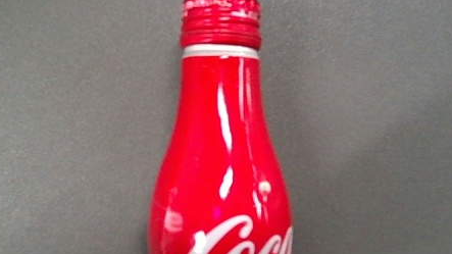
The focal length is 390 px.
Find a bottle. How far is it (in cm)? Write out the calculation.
Position in the image: (218, 227)
Edge pixels: (154, 193), (286, 193)
Apparent size = 286 - 154 = 132 px
Actual size ≈ 4.3 cm
Depth = focal length · actual size / apparent size = 390 · 4.3 / 132 = 12.7 cm
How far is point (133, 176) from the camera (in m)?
0.165
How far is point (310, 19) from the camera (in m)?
0.160
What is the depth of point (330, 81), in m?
0.163
